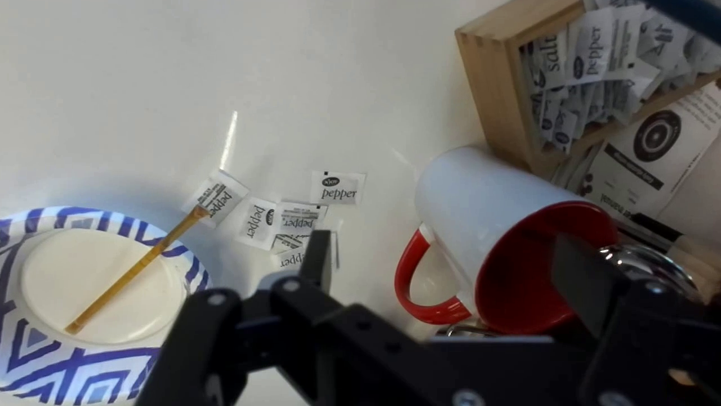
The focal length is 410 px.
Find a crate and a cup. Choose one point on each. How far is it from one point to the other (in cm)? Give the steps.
Crate: pixel (524, 20), depth ≈ 22.9 cm
Cup: pixel (494, 212), depth ≈ 22.6 cm
Difference across the image ≈ 10.8 cm
Depth difference = 22.9 - 22.6 = 0.3 cm
Distance = √(difference across the image² + depth difference²) = √(10.8² + 0.3²) = 10.8 cm
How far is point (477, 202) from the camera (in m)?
0.241
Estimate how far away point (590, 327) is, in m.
0.133
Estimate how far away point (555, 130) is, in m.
0.257
